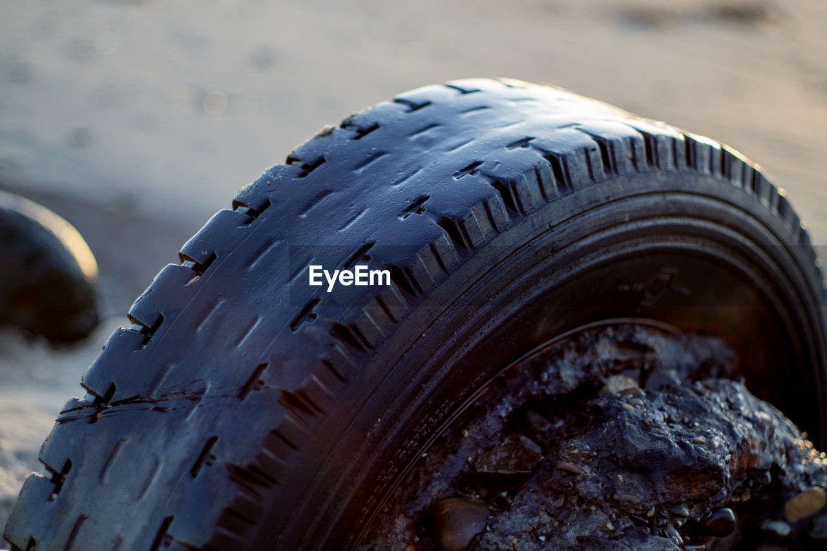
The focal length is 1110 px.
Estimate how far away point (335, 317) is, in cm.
69.9
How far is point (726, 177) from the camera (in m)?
0.913
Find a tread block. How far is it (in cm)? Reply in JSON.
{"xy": [164, 295], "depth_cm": 75.0}
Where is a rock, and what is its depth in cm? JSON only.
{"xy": [508, 459], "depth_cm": 79.1}
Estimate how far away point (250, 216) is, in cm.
77.3
